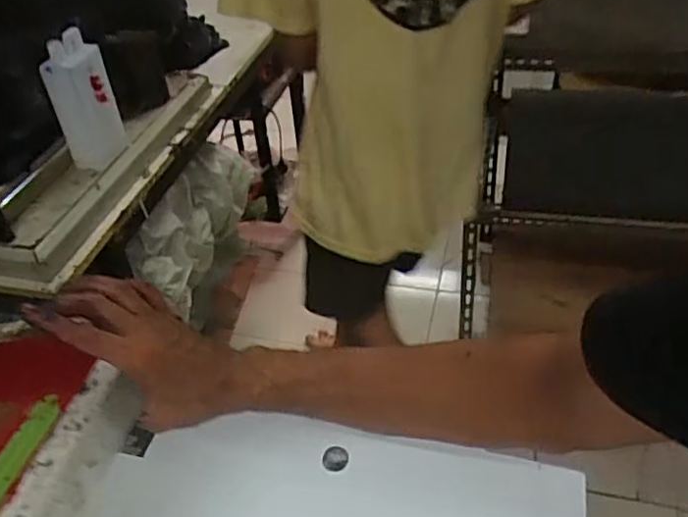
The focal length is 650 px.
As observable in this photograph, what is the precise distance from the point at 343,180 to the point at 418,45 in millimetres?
261

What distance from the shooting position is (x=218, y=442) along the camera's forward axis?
66.1 centimetres

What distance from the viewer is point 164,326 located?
1.580ft

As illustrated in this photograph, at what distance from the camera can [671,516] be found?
4.330 feet

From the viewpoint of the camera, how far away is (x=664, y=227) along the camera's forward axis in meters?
1.37

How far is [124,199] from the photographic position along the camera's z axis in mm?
1117

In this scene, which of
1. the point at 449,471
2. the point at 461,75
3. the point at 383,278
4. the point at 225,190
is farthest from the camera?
the point at 225,190

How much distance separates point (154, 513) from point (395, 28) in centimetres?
64.8

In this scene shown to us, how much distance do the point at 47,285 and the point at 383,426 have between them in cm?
69.0

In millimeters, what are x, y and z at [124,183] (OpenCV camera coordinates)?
(-387, -131, 1121)

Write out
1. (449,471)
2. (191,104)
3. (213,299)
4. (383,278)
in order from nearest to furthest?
(449,471), (383,278), (191,104), (213,299)

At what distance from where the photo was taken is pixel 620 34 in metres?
1.32

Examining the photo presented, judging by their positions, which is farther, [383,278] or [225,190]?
[225,190]

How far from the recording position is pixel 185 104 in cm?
127.6

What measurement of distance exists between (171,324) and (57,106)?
2.234 feet

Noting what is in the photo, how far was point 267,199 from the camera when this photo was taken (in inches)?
73.83

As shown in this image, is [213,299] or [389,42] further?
[213,299]

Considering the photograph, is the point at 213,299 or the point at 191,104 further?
the point at 213,299

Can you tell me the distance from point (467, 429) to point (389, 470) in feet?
0.64

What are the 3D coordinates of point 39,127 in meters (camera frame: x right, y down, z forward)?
(-0.484, -0.209, 1.008)

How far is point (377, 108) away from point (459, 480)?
1.897 feet

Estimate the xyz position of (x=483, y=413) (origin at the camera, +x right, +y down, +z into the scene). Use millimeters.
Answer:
(97, 108, 455)

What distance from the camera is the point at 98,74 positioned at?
1018 millimetres
